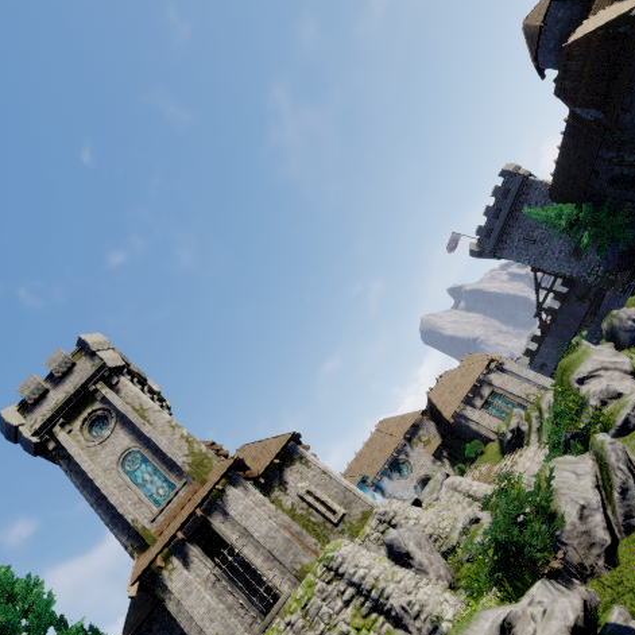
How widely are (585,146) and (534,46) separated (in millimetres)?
8563

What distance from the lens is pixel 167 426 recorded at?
21.9 metres

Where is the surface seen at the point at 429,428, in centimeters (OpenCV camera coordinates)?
(1015, 1043, 4007)

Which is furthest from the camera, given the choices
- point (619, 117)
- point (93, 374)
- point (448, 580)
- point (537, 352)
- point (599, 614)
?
point (537, 352)

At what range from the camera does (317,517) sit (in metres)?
20.2

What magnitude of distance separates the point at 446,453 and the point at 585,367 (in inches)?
932

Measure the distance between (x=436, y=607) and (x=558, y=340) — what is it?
53.3 metres

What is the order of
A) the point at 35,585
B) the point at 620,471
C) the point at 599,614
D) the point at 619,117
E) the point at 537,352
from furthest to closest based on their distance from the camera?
1. the point at 537,352
2. the point at 619,117
3. the point at 35,585
4. the point at 620,471
5. the point at 599,614

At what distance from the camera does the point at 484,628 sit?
6011 mm

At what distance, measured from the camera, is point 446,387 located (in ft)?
131

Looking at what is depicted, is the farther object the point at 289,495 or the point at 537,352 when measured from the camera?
the point at 537,352

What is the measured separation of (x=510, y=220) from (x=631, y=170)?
23445 mm

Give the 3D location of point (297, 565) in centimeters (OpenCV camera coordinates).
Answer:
(-82, 988, 1612)

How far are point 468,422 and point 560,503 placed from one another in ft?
95.4

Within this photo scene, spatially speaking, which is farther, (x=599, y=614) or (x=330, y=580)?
(x=330, y=580)

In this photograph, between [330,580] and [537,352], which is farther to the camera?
[537,352]

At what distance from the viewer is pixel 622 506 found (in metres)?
8.98

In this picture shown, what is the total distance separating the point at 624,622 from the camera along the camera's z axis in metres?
6.45

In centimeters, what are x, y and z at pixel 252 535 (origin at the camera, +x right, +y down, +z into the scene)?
(-276, 928, 1717)

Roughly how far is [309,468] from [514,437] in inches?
641

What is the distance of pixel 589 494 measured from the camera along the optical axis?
8.94 metres

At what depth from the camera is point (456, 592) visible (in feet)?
46.2

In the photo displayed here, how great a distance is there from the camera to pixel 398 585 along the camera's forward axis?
46.3ft
